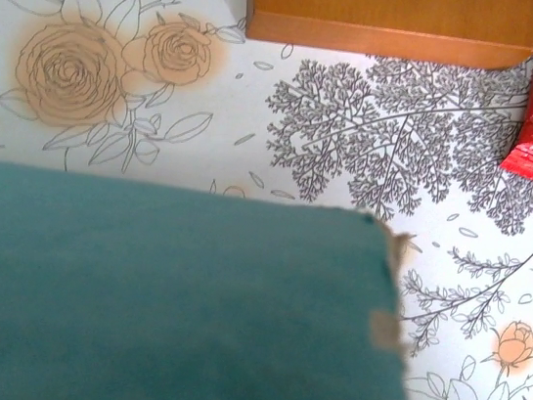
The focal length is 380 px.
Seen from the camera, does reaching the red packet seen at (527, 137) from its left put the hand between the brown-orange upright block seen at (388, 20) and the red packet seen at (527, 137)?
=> yes
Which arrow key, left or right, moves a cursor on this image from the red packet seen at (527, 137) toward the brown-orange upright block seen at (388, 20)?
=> left
